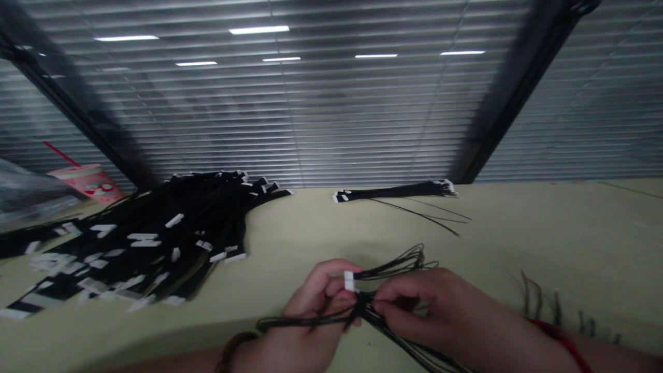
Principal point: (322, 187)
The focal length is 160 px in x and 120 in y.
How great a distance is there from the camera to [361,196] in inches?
18.56

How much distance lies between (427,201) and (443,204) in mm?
35

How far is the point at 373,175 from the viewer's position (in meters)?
0.542

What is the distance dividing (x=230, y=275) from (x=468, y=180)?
0.688m

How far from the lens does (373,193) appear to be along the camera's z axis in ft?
1.583

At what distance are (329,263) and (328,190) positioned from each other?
0.357 meters

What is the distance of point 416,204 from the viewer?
0.417m

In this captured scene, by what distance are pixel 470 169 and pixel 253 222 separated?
63.9 cm

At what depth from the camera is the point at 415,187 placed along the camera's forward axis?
0.495 metres

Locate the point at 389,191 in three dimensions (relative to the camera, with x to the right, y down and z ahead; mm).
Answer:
(199, 14, 489)

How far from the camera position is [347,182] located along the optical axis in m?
0.551

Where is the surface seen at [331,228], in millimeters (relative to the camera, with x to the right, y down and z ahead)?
(17, 110, 339)

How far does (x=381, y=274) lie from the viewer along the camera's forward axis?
0.532ft

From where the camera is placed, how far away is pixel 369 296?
162mm

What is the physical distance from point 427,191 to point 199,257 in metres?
0.563

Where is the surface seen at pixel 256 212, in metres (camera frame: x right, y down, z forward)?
(-0.164, 0.082, 0.409)

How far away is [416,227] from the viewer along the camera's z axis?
33.5cm

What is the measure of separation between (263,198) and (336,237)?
26.7cm
